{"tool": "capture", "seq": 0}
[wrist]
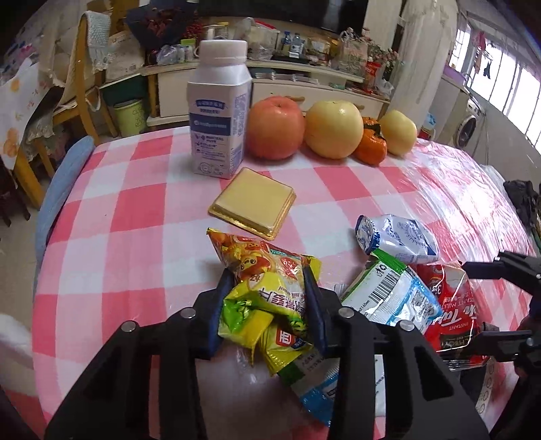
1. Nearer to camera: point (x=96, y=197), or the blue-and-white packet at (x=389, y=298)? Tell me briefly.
The blue-and-white packet at (x=389, y=298), it seems.
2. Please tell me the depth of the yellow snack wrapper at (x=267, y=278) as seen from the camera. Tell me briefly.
9 centimetres or so.
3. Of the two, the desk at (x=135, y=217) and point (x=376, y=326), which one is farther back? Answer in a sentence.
The desk at (x=135, y=217) is farther.
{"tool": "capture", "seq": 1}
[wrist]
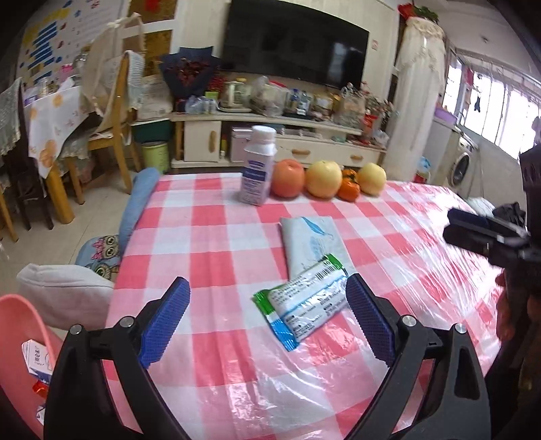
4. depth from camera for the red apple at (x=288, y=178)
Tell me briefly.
Somewhere near 38 centimetres.
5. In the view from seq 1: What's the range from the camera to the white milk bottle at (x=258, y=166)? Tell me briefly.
Maybe 33 centimetres.
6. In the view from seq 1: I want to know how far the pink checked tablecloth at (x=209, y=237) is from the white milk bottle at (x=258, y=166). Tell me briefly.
Around 14 centimetres, point to point.
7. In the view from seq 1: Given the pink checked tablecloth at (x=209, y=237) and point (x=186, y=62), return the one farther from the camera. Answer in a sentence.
The more distant is point (x=186, y=62).
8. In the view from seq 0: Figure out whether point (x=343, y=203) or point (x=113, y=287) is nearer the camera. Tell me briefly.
Should be point (x=113, y=287).
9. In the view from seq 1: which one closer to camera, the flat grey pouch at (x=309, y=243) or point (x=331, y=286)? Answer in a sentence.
Point (x=331, y=286) is closer.
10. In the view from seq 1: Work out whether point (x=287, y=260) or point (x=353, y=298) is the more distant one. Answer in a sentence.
Point (x=287, y=260) is the farther one.
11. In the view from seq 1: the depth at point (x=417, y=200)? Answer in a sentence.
The camera is 52 centimetres from point (x=417, y=200).
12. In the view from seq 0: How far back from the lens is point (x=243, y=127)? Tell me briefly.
About 18 centimetres.
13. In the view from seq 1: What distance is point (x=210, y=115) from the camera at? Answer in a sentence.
I'd say 116 centimetres.
